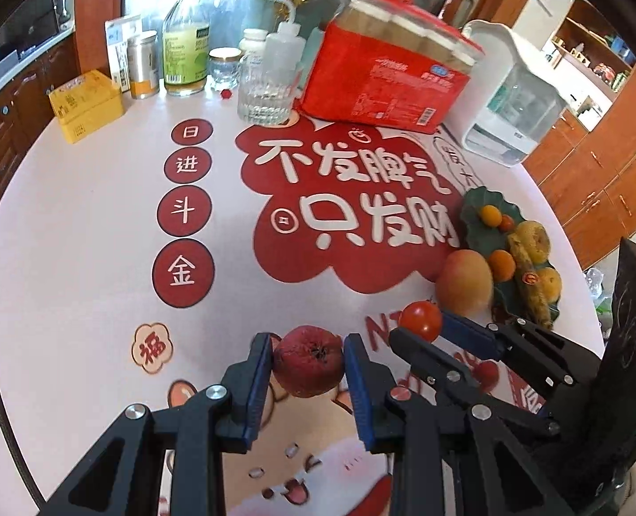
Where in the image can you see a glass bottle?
(185, 40)

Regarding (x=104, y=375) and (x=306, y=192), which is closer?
(x=104, y=375)

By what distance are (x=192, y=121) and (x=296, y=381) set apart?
1.154 ft

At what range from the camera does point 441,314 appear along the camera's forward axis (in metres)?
0.155

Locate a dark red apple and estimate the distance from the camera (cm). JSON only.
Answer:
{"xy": [308, 360], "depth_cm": 10.8}

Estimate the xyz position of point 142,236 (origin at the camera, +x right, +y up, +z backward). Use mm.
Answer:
(-159, 22, -211)

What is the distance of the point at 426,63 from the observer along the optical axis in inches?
11.87

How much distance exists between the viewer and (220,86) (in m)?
0.355

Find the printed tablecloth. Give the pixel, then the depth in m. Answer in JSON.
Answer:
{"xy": [84, 221], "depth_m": 0.198}

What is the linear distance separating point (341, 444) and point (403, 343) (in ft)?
0.340

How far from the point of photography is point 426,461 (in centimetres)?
4.8

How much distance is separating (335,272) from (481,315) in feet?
0.611

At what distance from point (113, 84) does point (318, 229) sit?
14.98 inches

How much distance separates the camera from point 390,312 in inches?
9.56

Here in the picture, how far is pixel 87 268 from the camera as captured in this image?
0.589ft

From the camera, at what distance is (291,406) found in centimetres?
17.9

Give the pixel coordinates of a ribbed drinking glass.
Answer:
(263, 93)

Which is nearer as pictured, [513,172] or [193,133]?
[193,133]

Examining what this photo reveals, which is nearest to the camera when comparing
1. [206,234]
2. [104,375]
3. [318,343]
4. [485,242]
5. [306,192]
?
[318,343]

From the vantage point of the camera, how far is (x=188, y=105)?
326mm

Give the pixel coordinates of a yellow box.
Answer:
(85, 104)

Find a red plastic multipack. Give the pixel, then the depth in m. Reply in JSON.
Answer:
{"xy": [385, 75], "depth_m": 0.312}

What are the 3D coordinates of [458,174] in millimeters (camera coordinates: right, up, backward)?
(246, 149, -418)
